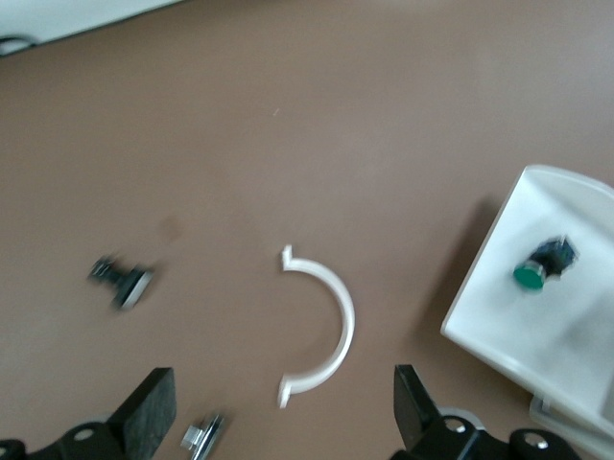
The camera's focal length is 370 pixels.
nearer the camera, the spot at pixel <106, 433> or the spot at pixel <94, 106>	The spot at pixel <106, 433>.
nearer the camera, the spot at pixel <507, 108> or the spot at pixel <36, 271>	The spot at pixel <36, 271>.
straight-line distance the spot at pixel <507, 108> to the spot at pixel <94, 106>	610 millimeters.
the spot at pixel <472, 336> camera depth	469 millimeters.
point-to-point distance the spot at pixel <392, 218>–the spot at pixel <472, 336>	187 millimeters.
